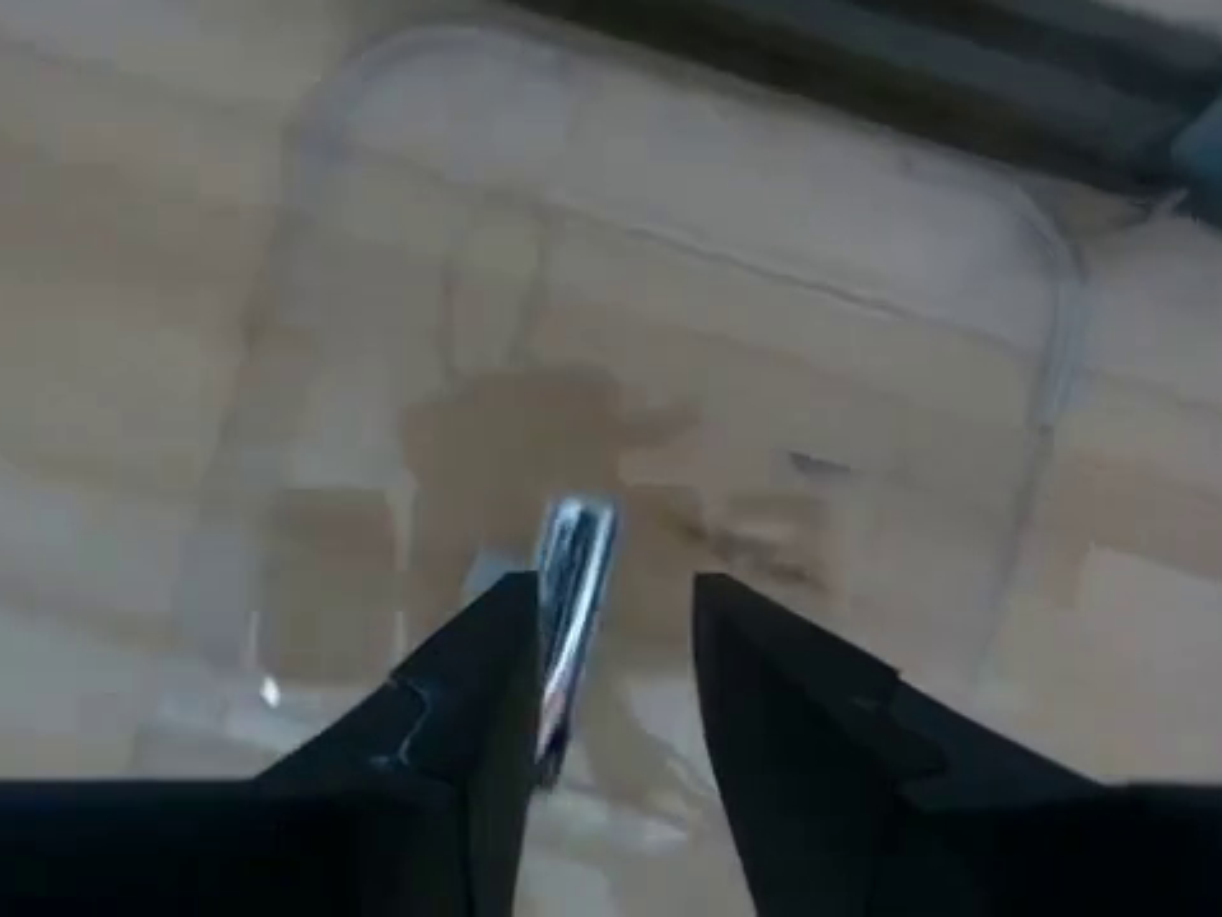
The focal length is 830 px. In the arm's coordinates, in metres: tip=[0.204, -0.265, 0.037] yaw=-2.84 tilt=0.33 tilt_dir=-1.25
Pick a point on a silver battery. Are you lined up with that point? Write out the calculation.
Silver battery: pixel (571, 612)
Spot straight below the gripper: (591, 561)
Offset right in the image ≈ -0.004 m
Offset up in the image ≈ -0.008 m
Image right, in the arm's axes = (cos(yaw), sin(yaw)) = (cos(-2.84), sin(-2.84)) = (-0.955, -0.297)
Image up, in the arm's axes = (-sin(yaw), cos(yaw)) = (0.297, -0.955)
Move = offset right * image right + offset up * image up = -0.004 * (-0.955, -0.297) + (-0.008) * (0.297, -0.955) = (0.001, 0.009) m
Goal = tip + move = (0.204, -0.265) + (0.001, 0.009) = (0.205, -0.256) m
Distance to move = sqrt(0.001^2 + 0.009^2) = 0.009 m
Lined up (within 0.02 m)? 0.009 < 0.02, so yes
